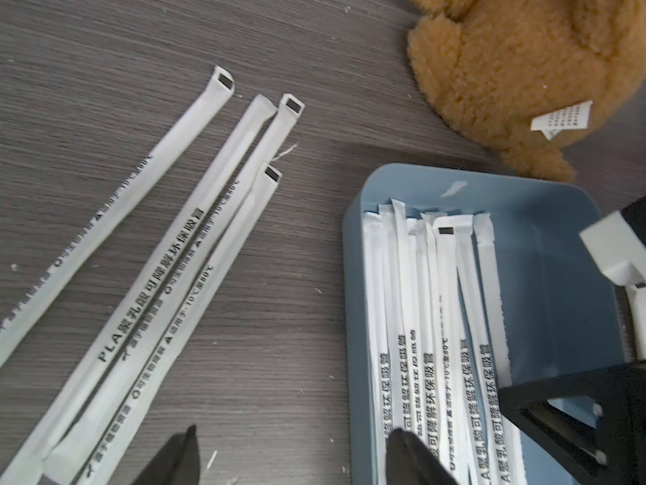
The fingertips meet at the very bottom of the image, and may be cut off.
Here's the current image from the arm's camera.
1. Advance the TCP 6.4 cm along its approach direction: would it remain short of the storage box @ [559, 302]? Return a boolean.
true
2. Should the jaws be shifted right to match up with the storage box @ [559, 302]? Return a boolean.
true
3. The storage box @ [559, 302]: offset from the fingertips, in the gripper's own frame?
right 19.7 cm, down 5.1 cm, forward 14.8 cm
